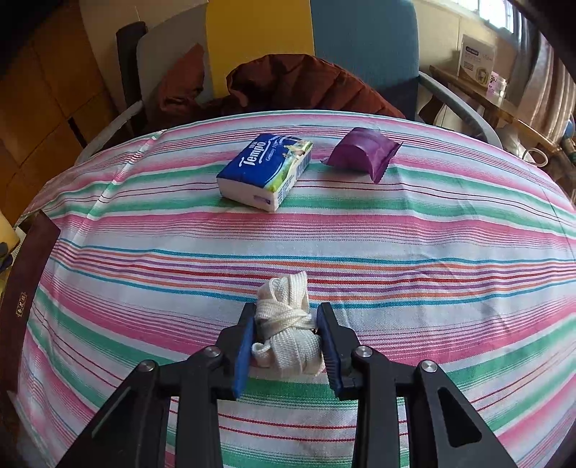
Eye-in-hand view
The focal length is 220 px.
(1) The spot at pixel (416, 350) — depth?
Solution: Approximately 0.103 m.
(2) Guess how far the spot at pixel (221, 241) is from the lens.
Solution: Approximately 0.155 m.
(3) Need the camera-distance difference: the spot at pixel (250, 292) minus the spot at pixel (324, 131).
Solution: Approximately -0.093 m.
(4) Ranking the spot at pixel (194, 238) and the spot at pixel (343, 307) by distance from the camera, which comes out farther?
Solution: The spot at pixel (194, 238).
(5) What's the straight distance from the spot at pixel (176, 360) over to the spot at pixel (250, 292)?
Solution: Approximately 0.064 m.
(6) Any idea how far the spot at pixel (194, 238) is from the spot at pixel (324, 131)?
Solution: Approximately 0.184 m.
